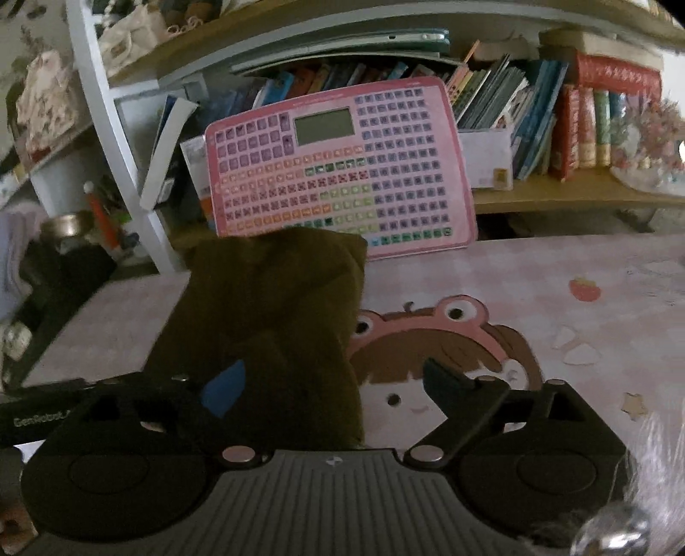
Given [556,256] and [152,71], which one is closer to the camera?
[556,256]

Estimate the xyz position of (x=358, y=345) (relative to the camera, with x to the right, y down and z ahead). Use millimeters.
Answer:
(23, 50, 268)

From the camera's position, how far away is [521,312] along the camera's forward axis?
25.0cm

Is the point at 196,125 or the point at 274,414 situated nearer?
the point at 274,414

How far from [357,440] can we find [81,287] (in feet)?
1.894

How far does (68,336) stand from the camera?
39.2 cm

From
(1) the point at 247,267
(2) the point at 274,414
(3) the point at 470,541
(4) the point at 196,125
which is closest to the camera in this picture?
(3) the point at 470,541

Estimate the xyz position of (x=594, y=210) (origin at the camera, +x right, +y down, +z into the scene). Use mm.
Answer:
(392, -112, 348)

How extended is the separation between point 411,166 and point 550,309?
8.42 inches

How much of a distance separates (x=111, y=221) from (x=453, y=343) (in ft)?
1.931

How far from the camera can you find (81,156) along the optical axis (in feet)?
2.029

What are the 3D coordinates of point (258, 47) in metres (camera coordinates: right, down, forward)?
(-0.106, -0.351, 0.368)

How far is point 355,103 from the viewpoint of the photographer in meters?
0.334

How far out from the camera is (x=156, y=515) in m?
0.036

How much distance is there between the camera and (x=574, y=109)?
11.58 inches

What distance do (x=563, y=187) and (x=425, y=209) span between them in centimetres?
22.7

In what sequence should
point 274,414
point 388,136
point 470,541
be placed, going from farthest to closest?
1. point 388,136
2. point 274,414
3. point 470,541

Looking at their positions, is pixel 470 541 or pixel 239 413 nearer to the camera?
pixel 470 541

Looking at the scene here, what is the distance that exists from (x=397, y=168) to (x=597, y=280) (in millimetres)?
256

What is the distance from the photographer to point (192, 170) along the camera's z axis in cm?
39.1

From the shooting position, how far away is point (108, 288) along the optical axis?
49.7cm

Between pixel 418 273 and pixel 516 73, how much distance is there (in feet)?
1.010

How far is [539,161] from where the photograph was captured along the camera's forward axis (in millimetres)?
369
